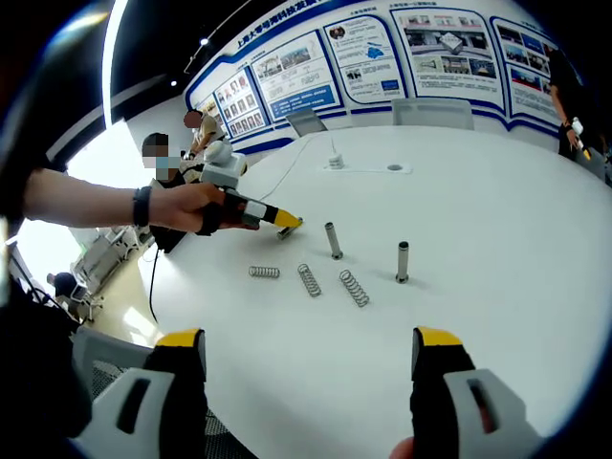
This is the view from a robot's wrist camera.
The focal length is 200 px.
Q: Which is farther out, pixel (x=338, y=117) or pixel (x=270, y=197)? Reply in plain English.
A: My answer is pixel (x=338, y=117).
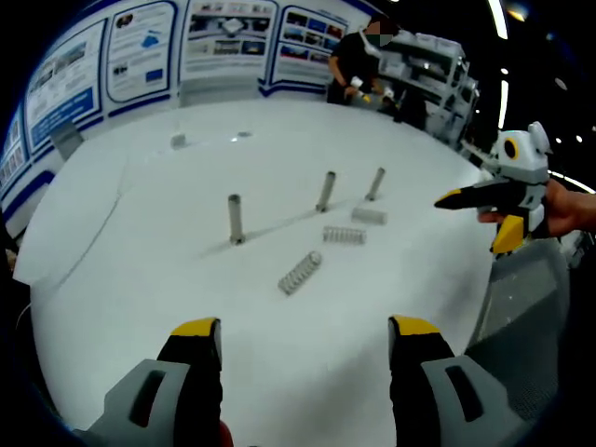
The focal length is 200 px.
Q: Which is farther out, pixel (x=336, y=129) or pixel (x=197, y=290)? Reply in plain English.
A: My answer is pixel (x=336, y=129).
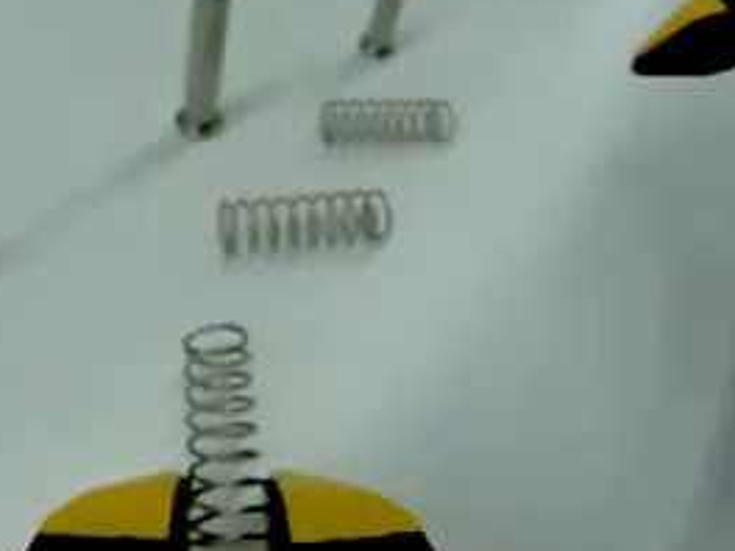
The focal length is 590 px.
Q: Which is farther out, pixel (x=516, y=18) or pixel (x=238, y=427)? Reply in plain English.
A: My answer is pixel (x=516, y=18).
